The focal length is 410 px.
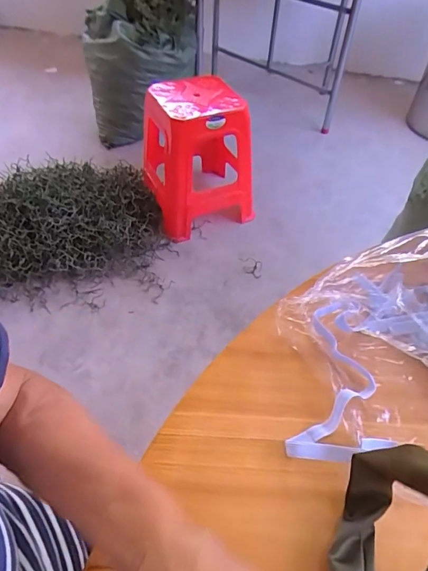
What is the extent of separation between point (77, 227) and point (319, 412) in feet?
4.275

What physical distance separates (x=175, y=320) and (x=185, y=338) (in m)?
0.083

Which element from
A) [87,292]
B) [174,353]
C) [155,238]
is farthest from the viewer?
[155,238]

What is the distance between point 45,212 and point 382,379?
137.5 cm

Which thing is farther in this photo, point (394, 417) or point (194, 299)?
point (194, 299)

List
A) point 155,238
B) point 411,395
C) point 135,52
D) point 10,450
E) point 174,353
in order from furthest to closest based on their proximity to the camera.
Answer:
point 135,52
point 155,238
point 174,353
point 411,395
point 10,450

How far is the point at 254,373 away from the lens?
1.243 feet

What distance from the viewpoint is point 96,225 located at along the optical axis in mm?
1495

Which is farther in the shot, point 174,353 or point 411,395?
point 174,353

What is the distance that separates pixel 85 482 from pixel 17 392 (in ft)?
0.342

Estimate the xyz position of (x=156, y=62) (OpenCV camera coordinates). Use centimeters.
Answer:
(-25.6, -99.5, 181.9)

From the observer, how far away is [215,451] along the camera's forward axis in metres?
0.331

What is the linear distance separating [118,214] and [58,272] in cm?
31.8

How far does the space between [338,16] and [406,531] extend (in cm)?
264.4

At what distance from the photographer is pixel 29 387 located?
0.325m

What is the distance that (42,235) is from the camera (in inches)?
56.30

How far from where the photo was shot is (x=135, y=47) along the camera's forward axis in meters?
1.812

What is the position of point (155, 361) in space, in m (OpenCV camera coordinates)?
(-0.176, 0.229, 1.222)

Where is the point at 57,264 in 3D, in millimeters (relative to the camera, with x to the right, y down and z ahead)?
(-537, -72, 1399)

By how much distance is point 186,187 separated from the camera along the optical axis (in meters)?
1.571

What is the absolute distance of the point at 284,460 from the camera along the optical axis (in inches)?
12.92

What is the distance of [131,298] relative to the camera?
141.7 cm

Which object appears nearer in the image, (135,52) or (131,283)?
(131,283)
